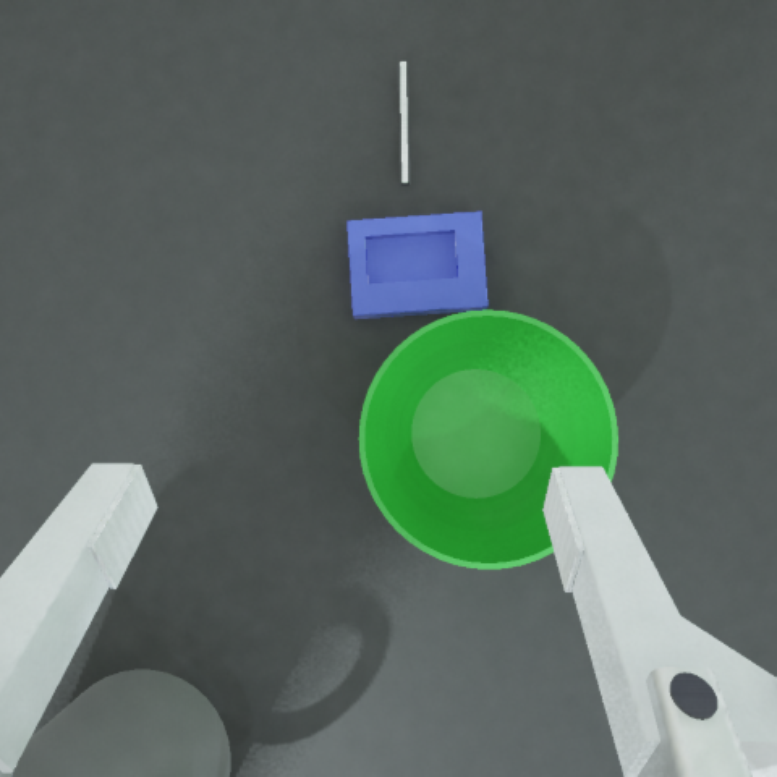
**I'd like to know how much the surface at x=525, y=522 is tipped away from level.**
63 degrees.

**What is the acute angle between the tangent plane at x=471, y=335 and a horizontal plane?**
66 degrees.

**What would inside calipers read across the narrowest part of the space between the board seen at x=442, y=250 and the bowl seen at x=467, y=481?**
0.02 metres.

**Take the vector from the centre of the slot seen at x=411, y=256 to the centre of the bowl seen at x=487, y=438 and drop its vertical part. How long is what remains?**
0.09 metres.

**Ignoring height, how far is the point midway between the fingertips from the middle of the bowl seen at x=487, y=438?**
0.04 metres.

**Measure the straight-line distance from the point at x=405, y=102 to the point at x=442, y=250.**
0.07 metres.

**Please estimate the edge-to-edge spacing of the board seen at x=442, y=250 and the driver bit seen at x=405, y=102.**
0.02 metres.

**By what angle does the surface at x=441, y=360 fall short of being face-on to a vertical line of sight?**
57 degrees.

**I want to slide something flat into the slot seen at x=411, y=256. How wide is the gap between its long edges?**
0.02 metres.

